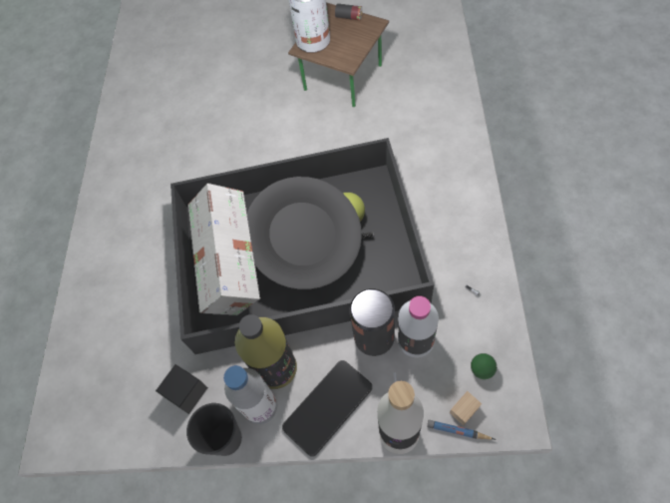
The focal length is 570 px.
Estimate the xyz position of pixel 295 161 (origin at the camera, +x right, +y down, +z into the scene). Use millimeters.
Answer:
(-71, -162, 1030)

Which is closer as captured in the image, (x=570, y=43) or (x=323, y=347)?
(x=323, y=347)

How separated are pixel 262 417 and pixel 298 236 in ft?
0.974

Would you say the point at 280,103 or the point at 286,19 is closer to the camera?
the point at 280,103

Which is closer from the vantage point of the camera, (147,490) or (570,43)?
(147,490)

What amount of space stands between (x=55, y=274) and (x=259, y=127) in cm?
118.7

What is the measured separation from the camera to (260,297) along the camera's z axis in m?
0.983

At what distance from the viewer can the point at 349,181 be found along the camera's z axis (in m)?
1.082

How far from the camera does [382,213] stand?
1.042 m

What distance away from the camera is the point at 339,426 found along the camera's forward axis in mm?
865

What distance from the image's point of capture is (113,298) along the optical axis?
39.78 inches

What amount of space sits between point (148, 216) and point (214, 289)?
32.0cm

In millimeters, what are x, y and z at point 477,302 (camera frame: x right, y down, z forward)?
(235, 85, 947)

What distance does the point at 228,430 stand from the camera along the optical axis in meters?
0.880

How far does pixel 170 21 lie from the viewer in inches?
52.96

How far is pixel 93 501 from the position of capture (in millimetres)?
1609

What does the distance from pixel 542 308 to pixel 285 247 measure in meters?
1.099

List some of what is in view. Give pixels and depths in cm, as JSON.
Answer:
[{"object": "plate", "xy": [303, 233], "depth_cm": 96.3}, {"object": "bottle", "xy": [249, 394], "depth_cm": 77.3}, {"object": "battery", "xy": [348, 11], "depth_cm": 111.6}, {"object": "cup", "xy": [213, 430], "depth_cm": 88.0}]
